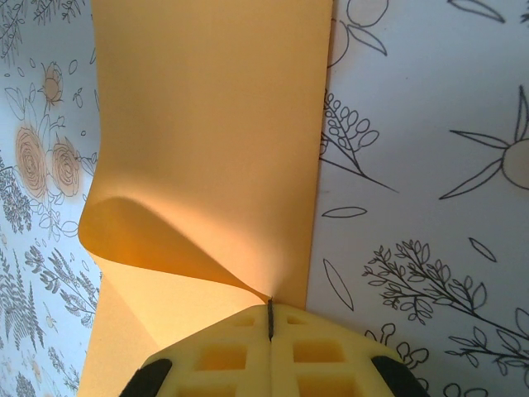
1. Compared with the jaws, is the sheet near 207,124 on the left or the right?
Going by the photo, left.
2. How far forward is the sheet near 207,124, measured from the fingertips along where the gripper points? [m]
The sheet near 207,124 is 0.027 m ahead.
